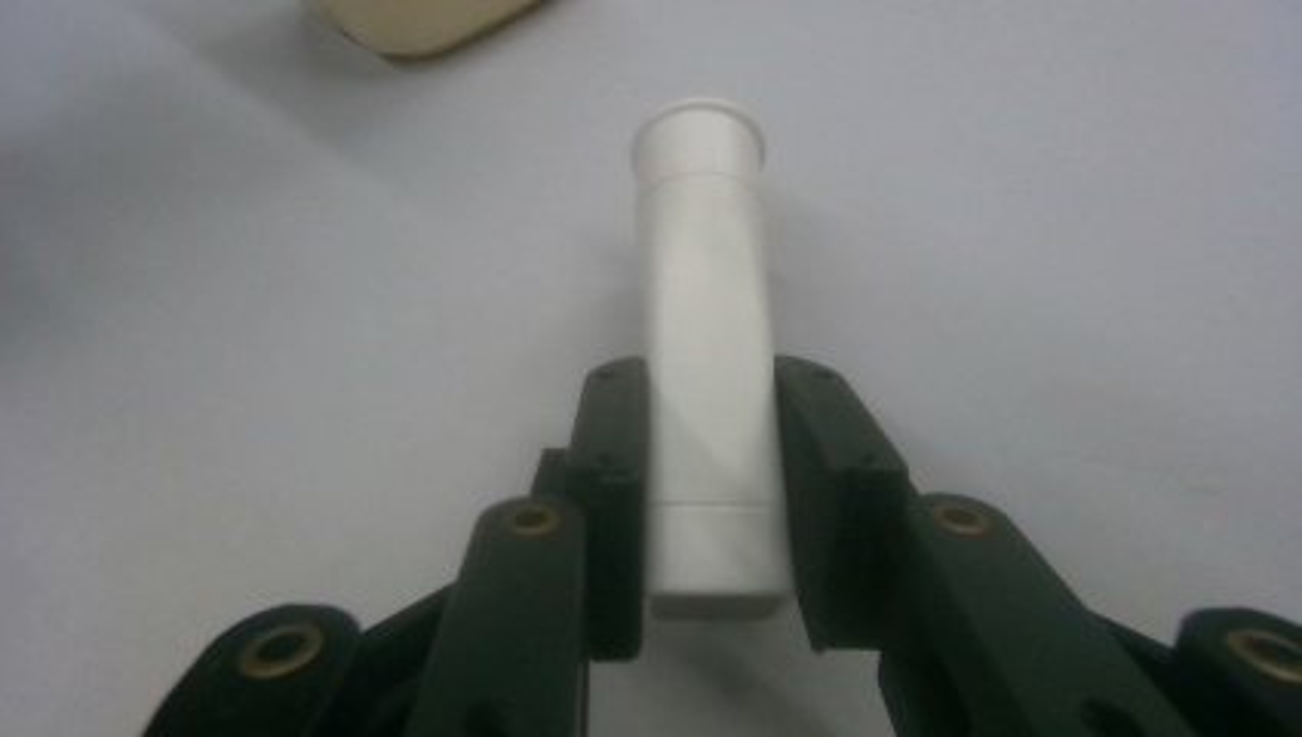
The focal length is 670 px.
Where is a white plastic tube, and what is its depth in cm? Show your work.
Position in the image: (704, 330)
Edge pixels: (648, 360), (771, 356)
Span in pixels = √((771 − 648)² + (360 − 356)²) = 123 px
Actual span ≈ 1.6 cm
Depth = focal length × actual span / span in pixels = 670 × 1.6 / 123 = 8.7 cm
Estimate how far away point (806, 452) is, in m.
0.07
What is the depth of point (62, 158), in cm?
19.2
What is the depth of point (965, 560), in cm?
6.0
